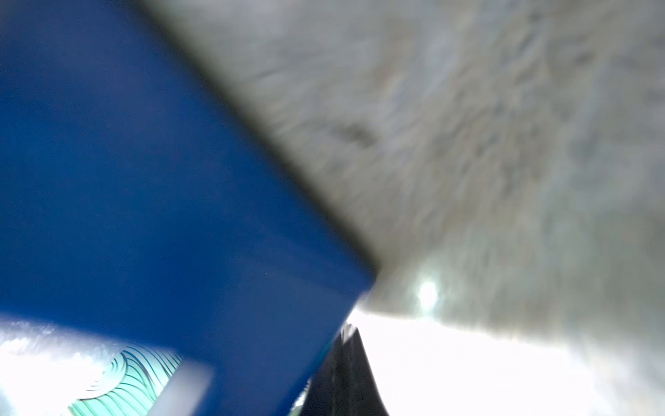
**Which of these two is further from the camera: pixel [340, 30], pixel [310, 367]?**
pixel [310, 367]

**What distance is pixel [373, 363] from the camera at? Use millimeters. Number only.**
126

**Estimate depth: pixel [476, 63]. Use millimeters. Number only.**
40

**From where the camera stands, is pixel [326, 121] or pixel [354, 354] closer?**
pixel [326, 121]

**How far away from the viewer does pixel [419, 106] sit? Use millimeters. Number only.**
45

